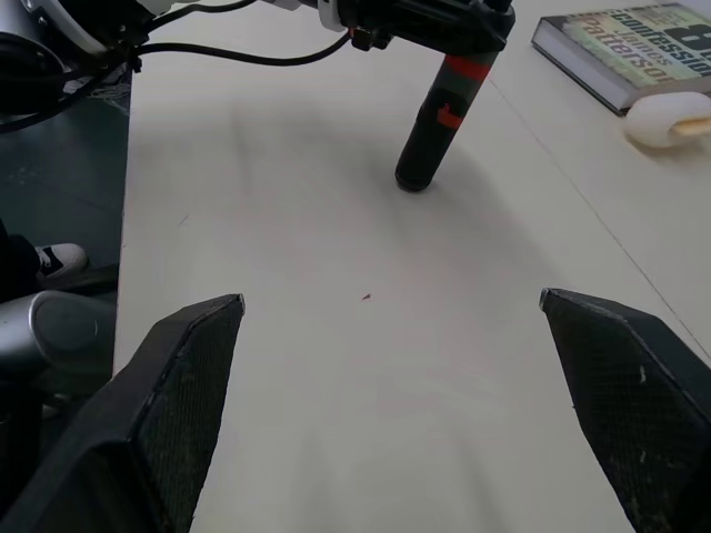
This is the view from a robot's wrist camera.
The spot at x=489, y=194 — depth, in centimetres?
39.5 cm.
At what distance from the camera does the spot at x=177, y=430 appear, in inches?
2.6 in.
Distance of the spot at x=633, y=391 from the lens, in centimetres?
6.9 cm.
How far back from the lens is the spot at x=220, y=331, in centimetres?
8.8 cm.
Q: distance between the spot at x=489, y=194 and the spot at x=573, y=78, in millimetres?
275 mm.
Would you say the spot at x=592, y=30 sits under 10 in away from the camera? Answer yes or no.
No.
